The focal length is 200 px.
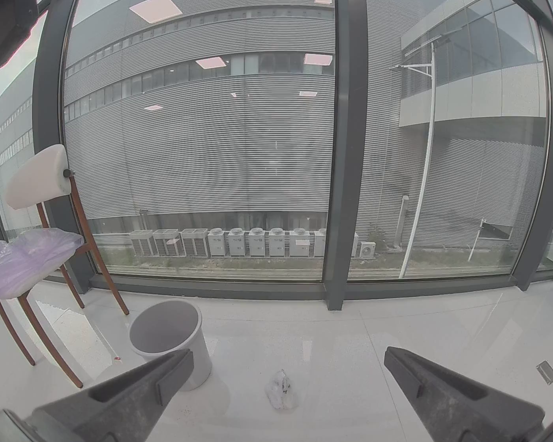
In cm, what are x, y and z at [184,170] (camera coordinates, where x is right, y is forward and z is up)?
(-39.1, 84.1, 22.0)

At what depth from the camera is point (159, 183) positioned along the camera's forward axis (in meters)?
0.86

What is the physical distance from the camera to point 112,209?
2.979 ft

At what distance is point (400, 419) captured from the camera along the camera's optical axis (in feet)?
1.14

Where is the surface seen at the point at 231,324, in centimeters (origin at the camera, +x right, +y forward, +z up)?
(-18.9, 76.3, -41.6)

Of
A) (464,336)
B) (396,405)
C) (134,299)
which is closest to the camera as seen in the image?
(396,405)

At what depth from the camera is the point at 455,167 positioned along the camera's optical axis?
749 millimetres

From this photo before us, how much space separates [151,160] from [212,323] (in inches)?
29.69

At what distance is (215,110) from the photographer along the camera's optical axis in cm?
75.8

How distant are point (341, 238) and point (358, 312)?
0.36 m

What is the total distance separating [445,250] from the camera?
2.824 ft

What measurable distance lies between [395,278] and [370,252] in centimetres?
23.0

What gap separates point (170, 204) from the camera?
2.896 ft

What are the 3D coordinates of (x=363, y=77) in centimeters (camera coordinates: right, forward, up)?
(26.2, 55.0, 46.1)

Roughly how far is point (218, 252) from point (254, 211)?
0.863ft

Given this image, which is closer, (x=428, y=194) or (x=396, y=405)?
(x=396, y=405)

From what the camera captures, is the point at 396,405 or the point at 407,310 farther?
the point at 407,310

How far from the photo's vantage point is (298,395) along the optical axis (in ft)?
1.54

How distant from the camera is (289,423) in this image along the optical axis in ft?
1.28

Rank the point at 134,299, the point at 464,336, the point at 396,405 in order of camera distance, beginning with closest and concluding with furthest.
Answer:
the point at 396,405 → the point at 464,336 → the point at 134,299

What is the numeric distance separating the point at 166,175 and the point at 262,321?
29.53 inches

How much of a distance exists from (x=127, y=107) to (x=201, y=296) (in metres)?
0.94
